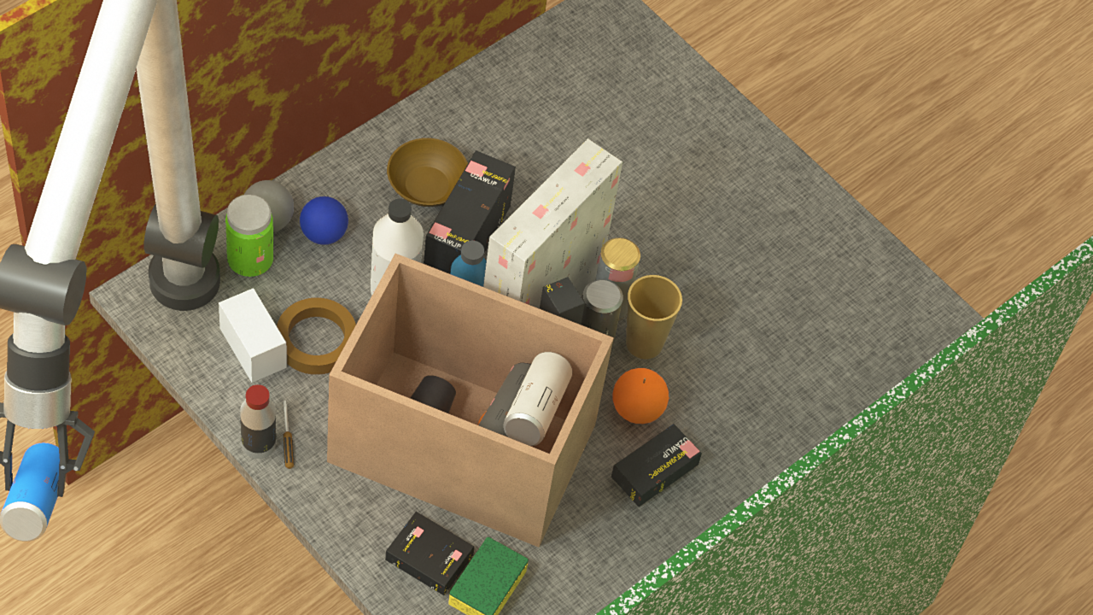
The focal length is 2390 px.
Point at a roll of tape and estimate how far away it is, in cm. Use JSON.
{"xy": [311, 311], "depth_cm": 322.2}
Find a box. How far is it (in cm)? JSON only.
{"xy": [470, 210], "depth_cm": 323.6}
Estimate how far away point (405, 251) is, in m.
3.14
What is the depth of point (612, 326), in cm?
316.5
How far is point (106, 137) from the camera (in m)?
2.59
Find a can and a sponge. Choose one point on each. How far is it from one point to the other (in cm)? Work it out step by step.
Can: pixel (538, 399), depth ~ 296.8 cm
Sponge: pixel (488, 579), depth ~ 300.8 cm
Offset in the image plane ~ 23.7 cm
Depth offset = 300.8 - 296.8 = 4.0 cm
Straight-line distance = sqrt(offset in the image plane**2 + depth offset**2) = sqrt(23.7**2 + 4.0**2) = 24.0 cm
